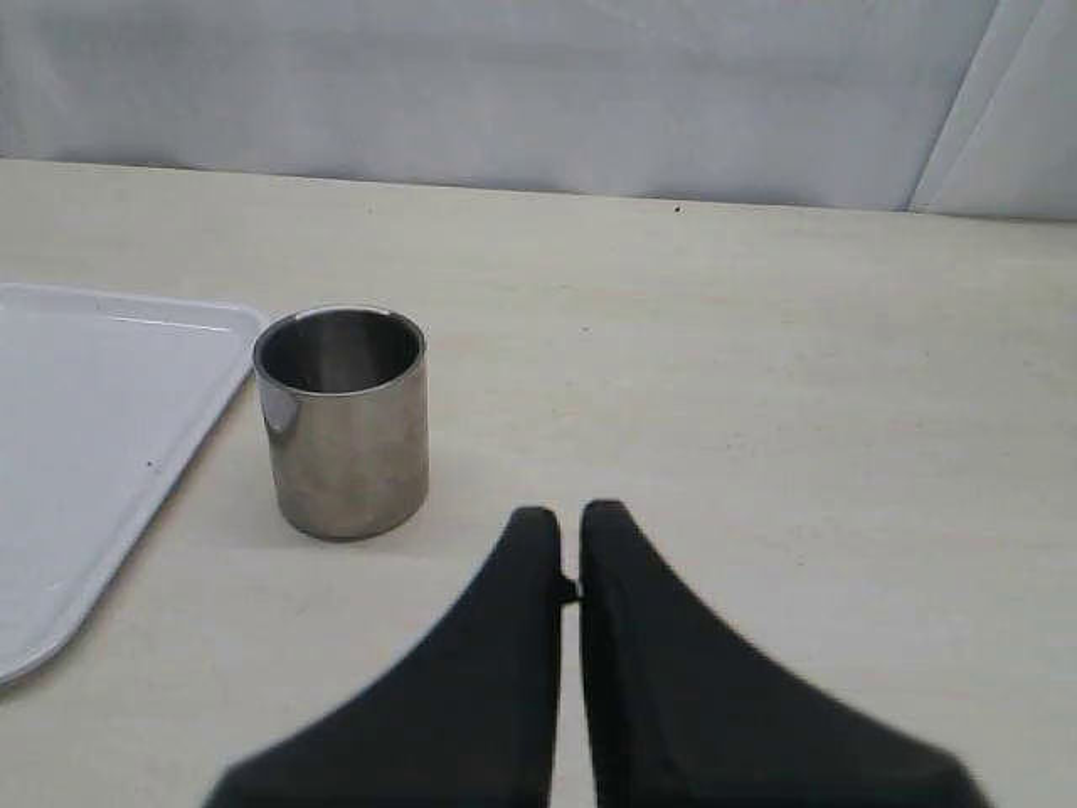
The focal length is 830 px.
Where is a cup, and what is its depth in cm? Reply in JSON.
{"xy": [339, 369], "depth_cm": 39.8}
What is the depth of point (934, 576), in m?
0.369
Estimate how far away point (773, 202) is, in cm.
68.7
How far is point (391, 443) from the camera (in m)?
0.352
